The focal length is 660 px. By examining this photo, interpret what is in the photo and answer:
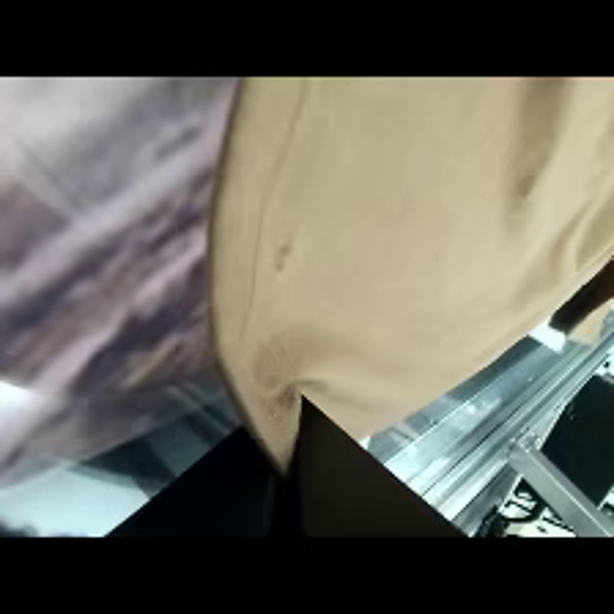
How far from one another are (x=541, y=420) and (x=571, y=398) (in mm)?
77

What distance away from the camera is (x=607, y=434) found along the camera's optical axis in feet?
2.00

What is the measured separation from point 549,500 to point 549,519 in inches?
8.93

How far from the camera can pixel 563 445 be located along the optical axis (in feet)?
2.07

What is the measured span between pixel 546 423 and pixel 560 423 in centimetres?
5.6

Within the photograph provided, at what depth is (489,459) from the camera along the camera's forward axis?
48.8 cm

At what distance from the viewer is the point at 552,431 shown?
0.63 m

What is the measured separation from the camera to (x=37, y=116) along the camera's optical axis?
109 mm

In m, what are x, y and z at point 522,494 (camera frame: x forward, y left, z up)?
(0.675, -0.242, -0.182)

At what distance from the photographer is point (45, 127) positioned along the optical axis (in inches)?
4.38

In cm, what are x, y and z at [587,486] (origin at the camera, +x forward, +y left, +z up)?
(62.2, -28.5, -16.0)

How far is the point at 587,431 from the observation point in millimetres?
617

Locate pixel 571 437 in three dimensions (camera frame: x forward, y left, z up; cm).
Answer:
(62.6, -27.1, -11.4)

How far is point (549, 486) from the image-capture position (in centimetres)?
47.9

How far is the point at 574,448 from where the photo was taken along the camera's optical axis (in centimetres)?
62.5
